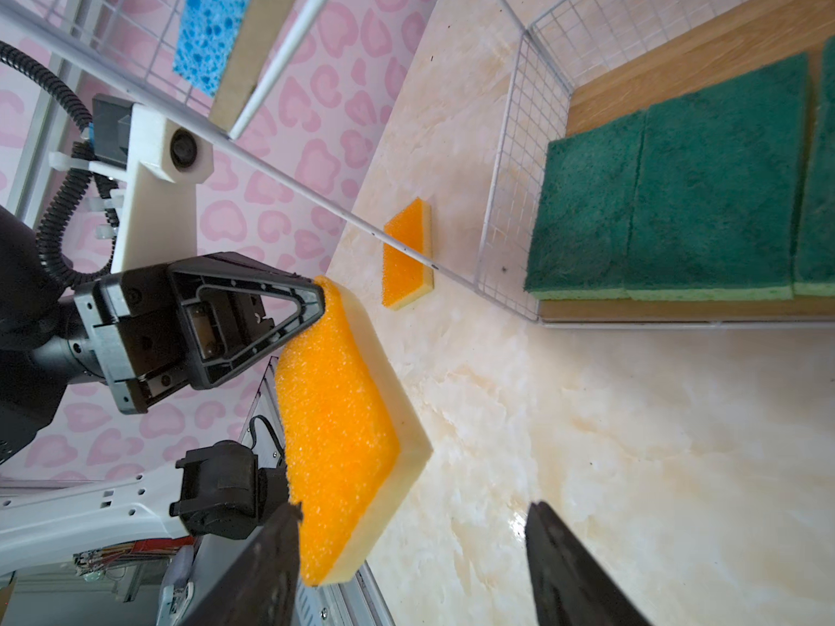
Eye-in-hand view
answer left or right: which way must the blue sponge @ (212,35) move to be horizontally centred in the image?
Right

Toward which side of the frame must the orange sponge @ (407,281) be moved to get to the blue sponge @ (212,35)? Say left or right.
Left

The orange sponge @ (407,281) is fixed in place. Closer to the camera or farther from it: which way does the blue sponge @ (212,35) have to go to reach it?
Farther

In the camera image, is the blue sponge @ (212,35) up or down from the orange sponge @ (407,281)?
Up

